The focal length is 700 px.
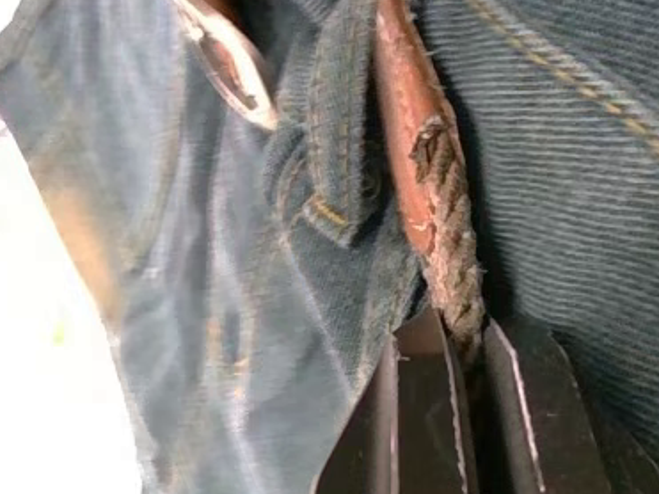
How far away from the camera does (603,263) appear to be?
0.269 feet

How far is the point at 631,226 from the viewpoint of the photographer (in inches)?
3.06

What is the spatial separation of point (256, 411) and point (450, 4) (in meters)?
0.119

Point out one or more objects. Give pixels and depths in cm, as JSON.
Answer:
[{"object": "braided belt", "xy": [444, 228], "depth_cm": 9.1}]

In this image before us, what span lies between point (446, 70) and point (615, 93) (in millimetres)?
29

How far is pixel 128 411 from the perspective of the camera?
29.8cm

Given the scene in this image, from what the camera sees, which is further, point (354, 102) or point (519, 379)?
point (354, 102)

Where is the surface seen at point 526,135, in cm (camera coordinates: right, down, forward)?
(2.6, -1.5, 9.2)

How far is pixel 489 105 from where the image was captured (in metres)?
0.096

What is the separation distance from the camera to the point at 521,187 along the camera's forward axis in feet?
0.306

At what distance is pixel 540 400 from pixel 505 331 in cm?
1.3

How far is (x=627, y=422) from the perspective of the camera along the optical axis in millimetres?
80

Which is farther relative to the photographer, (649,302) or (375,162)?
(375,162)

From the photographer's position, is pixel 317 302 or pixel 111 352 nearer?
pixel 317 302

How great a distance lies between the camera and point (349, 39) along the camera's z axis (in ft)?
0.361

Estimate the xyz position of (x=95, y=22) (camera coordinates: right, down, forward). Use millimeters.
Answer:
(-93, -90, 300)

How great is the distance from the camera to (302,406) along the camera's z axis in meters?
0.163
